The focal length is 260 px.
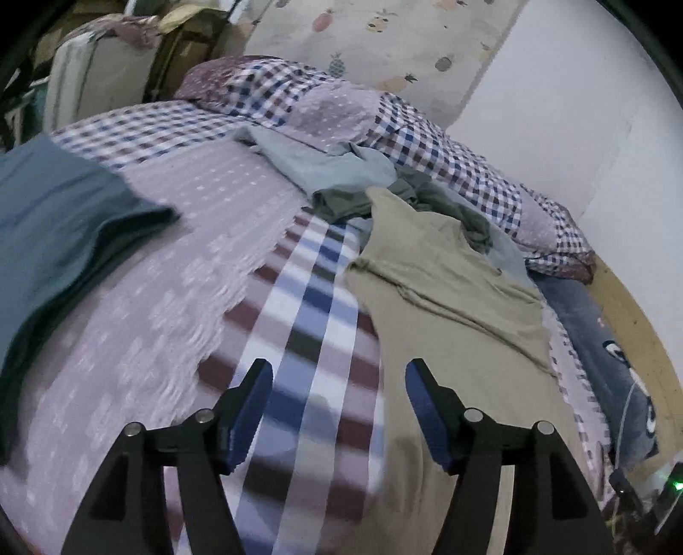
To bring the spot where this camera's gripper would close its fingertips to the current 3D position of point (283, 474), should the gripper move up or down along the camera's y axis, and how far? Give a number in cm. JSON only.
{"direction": "down", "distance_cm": 6.6}

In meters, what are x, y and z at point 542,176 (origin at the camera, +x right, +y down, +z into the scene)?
(1.139, -0.660, 1.005)

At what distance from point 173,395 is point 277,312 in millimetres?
96

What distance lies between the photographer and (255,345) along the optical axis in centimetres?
16.5

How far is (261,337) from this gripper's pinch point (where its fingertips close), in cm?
6.5

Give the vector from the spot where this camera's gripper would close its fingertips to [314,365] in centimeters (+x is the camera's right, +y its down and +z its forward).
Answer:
(-1.5, 1.3, 4.6)

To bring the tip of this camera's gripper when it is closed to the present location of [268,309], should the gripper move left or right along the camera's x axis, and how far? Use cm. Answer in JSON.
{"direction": "left", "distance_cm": 5.0}

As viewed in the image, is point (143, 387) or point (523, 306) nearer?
point (143, 387)

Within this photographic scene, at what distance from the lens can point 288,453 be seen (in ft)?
0.429

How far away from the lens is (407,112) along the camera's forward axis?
2.363 feet

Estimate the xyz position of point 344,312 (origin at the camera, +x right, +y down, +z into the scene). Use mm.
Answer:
(6, 14, 220)

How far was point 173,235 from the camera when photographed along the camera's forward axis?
0.183 metres

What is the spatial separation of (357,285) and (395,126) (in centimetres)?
64.0

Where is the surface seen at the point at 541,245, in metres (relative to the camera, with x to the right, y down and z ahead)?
(0.817, -0.202, 0.801)

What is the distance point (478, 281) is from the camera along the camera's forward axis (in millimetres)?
415

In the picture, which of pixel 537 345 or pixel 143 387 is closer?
pixel 143 387

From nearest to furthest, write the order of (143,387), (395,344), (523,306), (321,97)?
(143,387) < (395,344) < (523,306) < (321,97)

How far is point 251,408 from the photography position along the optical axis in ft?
0.281

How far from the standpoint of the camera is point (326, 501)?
0.389 ft

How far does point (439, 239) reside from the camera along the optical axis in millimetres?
410

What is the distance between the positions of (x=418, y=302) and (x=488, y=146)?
1213 millimetres

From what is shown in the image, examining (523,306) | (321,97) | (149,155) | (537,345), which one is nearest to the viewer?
(149,155)

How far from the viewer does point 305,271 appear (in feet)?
0.789

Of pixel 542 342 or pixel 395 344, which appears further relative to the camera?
pixel 542 342

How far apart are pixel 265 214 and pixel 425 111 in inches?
43.96

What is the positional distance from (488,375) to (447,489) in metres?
0.165

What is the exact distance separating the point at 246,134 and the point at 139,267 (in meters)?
0.422
